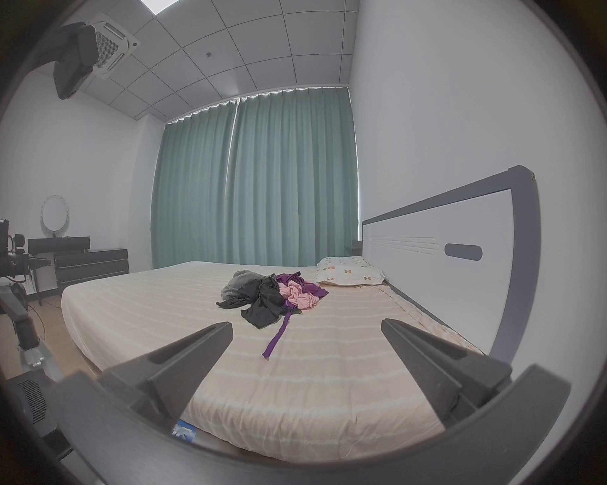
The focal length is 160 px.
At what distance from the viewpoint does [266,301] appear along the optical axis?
0.679 metres

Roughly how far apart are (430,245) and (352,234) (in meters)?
1.437

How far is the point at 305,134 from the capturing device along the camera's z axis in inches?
74.92

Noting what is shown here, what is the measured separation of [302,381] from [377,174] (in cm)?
131.5

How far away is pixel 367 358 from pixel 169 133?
3.929m

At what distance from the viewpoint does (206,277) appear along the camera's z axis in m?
1.099

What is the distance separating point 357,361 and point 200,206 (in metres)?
2.511

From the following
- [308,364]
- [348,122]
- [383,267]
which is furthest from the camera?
[348,122]

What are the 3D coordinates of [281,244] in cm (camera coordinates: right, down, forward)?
(-26.0, 2.4, 199.9)

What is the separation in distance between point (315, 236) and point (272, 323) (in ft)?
4.882

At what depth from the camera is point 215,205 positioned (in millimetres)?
2067

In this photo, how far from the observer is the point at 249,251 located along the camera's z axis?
2050 millimetres

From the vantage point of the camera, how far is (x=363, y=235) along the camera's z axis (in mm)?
1525

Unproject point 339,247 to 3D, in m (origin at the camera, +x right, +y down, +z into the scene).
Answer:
(0.443, 0.051, 1.970)

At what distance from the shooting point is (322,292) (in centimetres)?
79.9

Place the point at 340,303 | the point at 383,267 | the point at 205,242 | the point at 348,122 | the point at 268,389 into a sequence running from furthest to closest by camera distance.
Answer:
the point at 205,242 > the point at 348,122 > the point at 383,267 > the point at 340,303 > the point at 268,389

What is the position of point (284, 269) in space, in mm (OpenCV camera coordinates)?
(-171, 248, 1512)

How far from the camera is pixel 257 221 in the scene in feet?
6.621

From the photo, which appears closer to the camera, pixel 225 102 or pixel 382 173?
pixel 382 173

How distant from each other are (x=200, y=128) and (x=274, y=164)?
1554 millimetres

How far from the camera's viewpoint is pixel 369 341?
420 mm

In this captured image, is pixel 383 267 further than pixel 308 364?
Yes
